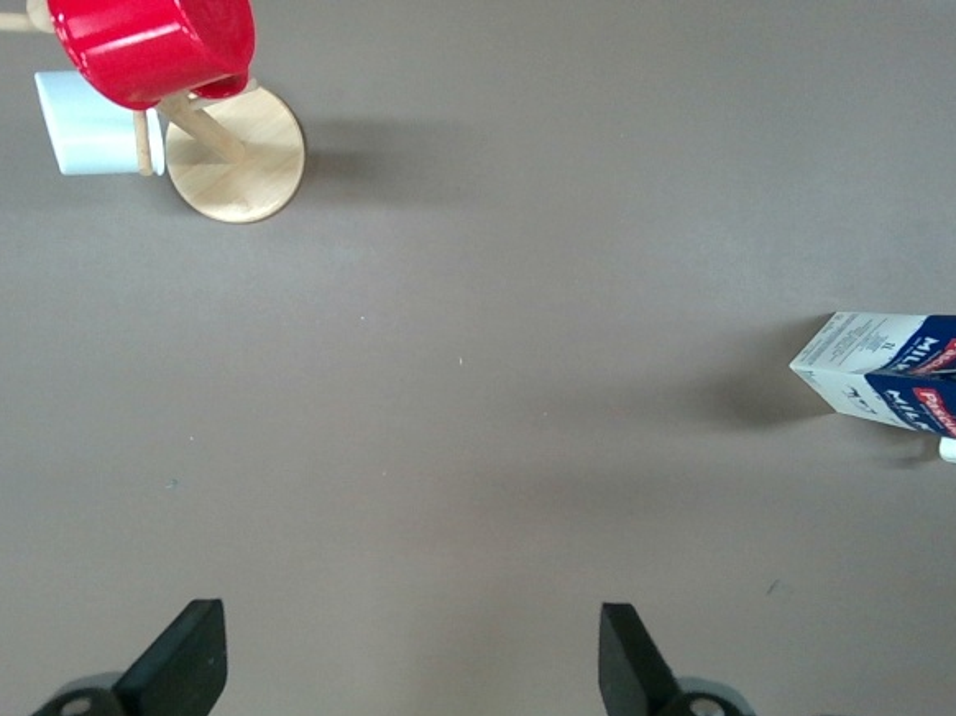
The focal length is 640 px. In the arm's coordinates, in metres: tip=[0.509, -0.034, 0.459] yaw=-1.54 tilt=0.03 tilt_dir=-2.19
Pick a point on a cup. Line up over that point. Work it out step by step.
Cup: at (91, 130)
Going straight down, the gripper lands at: (431, 415)
Gap right in the picture ≈ -0.225 m
Gap up in the picture ≈ 0.222 m
Picture right, in the arm's axes = (cos(yaw), sin(yaw)) = (cos(-1.54), sin(-1.54)) = (0.031, -1.000)
Picture up, in the arm's axes = (-sin(yaw), cos(yaw)) = (1.000, 0.031)
Move = gap right × picture right + gap up × picture up = -0.225 × (0.031, -1.000) + 0.222 × (1.000, 0.031) = (0.215, 0.232) m
New position = tip + move = (0.509, -0.034) + (0.215, 0.232) = (0.724, 0.198) m
Length of the move = √(0.215² + 0.232²) = 0.316 m
Already lined up (within 0.02 m)? 0.316 ≥ 0.02, so no
